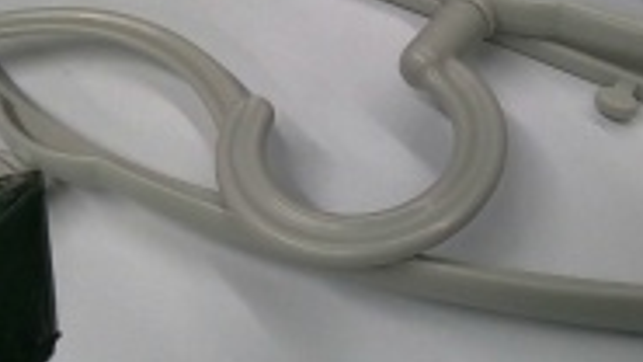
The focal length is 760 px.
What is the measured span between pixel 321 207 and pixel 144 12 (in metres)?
0.093

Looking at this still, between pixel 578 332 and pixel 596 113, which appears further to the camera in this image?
pixel 596 113

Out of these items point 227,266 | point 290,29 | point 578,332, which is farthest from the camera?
point 290,29

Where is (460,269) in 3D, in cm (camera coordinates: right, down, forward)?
(2.9, 1.8, 15.9)

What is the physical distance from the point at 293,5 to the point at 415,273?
100 millimetres

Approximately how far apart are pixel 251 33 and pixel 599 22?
0.096 m

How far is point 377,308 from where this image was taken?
165mm

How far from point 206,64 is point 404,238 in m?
0.081

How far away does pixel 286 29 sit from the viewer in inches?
8.61

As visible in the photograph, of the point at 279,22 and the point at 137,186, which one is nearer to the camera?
the point at 137,186

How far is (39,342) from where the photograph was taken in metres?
0.088

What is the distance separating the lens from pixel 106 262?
18.2cm

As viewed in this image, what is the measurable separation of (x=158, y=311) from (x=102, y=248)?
0.024 metres

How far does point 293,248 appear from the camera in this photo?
158mm

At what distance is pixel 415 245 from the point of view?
15.5cm

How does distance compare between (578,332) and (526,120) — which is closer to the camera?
(578,332)

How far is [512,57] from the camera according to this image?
0.200m

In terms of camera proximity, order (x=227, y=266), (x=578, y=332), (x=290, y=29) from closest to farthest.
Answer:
(x=578, y=332) < (x=227, y=266) < (x=290, y=29)

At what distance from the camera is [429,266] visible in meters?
0.160

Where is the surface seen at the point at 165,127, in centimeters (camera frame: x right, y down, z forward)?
(-4.2, -1.5, 20.3)

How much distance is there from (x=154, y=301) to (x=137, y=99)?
6.3cm

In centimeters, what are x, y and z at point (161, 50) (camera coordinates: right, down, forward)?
(-4.4, -3.6, 20.9)

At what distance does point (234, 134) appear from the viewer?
0.583 ft
